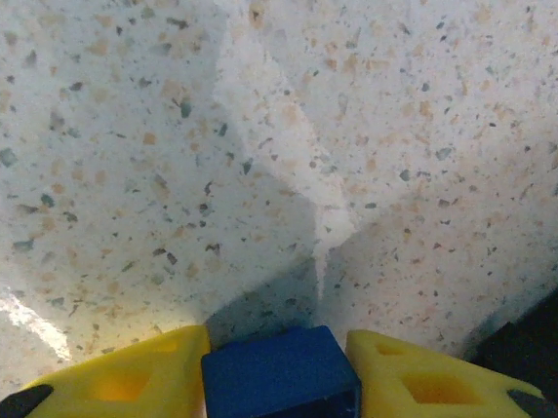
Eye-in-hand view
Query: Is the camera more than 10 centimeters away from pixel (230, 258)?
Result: no
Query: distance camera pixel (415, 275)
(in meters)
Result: It's about 0.107 meters away.
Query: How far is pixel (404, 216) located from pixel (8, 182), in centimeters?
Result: About 8.7 centimeters, straight-line.
